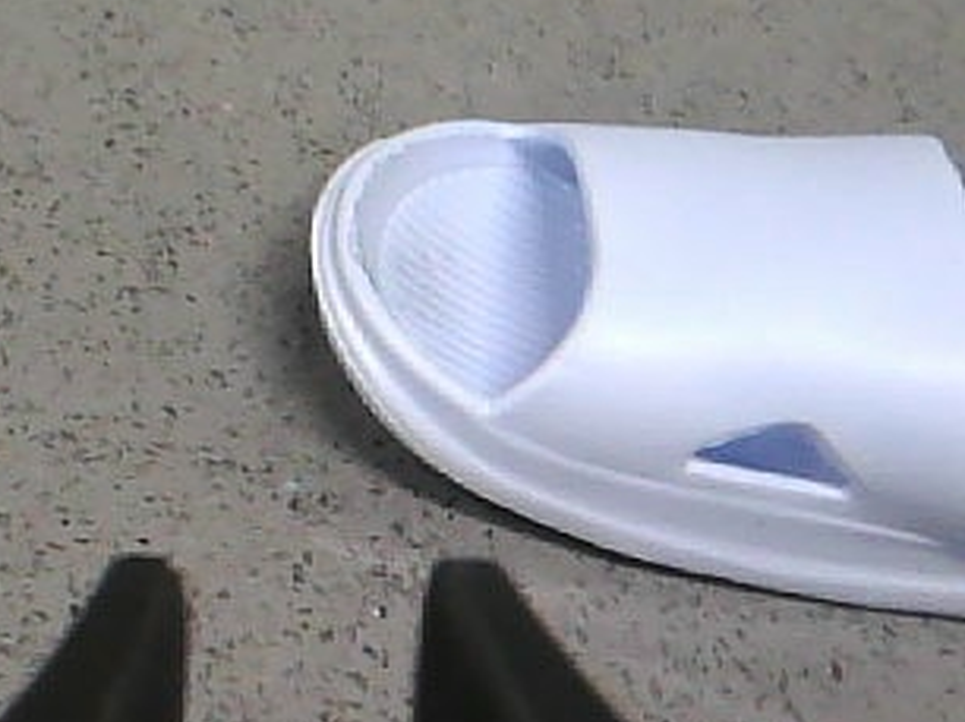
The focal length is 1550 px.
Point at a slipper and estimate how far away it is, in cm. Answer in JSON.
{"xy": [748, 361], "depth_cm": 27.4}
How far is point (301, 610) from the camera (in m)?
0.267
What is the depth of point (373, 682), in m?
0.261
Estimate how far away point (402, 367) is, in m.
0.272
